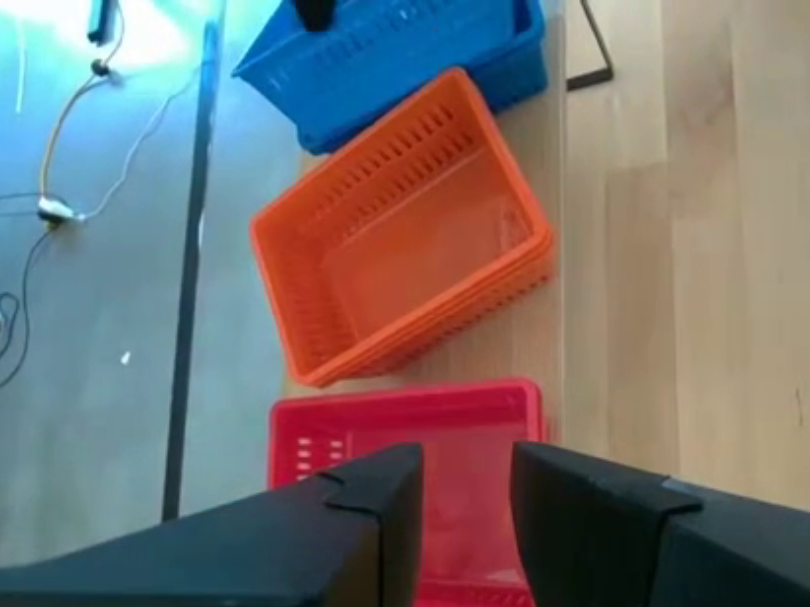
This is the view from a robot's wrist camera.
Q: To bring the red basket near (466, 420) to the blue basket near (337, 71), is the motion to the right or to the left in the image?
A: left
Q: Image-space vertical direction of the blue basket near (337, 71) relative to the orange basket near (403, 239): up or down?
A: up
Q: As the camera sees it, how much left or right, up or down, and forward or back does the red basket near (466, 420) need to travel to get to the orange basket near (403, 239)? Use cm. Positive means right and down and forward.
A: [-3.4, -10.6, +5.3]
